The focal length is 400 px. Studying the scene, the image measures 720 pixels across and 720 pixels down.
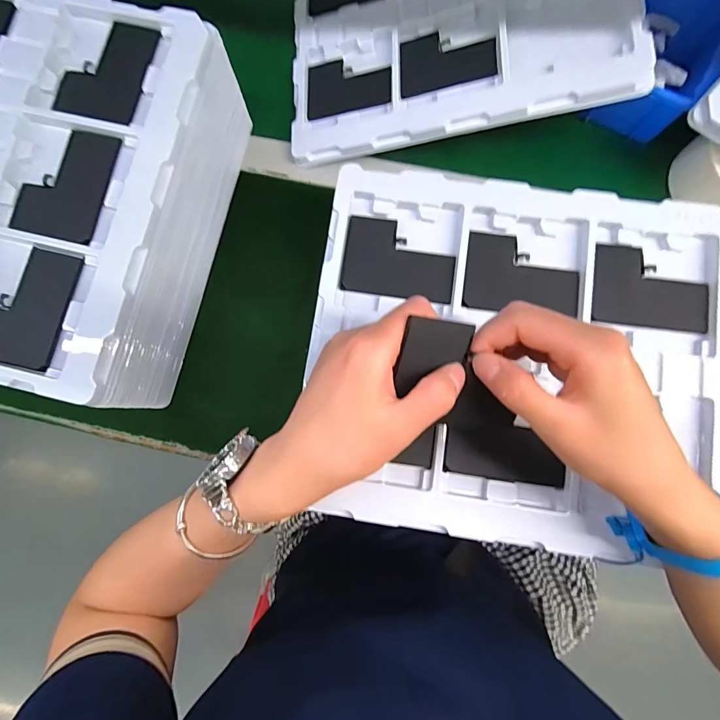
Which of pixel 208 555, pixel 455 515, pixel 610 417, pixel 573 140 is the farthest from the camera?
pixel 573 140

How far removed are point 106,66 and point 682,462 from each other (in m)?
0.49

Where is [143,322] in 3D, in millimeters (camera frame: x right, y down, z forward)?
(-174, -30, 317)

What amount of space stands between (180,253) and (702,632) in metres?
0.48

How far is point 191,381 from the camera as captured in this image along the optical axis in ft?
1.31

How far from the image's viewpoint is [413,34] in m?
0.40

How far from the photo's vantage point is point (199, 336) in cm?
40.6

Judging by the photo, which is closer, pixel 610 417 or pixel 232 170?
pixel 610 417

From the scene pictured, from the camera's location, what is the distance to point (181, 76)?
30.9cm

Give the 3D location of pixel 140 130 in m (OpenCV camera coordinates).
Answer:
(-0.171, -0.179, 0.306)

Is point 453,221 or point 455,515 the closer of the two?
point 455,515

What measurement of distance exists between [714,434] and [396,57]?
0.43 metres

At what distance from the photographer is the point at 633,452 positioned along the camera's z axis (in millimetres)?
200

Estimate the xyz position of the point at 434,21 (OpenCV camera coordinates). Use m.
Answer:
(0.072, -0.333, 0.393)

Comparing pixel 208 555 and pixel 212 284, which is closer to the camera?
pixel 208 555

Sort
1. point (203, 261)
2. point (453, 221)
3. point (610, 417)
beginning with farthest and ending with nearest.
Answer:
point (203, 261) > point (453, 221) > point (610, 417)

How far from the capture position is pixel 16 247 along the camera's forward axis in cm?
29.8

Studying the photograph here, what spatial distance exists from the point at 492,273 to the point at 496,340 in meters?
0.13

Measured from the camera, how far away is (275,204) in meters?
0.42

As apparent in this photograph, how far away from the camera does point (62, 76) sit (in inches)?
12.45

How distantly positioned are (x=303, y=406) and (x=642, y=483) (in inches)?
6.97

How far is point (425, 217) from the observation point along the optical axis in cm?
33.7

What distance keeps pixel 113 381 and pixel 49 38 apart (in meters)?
0.29
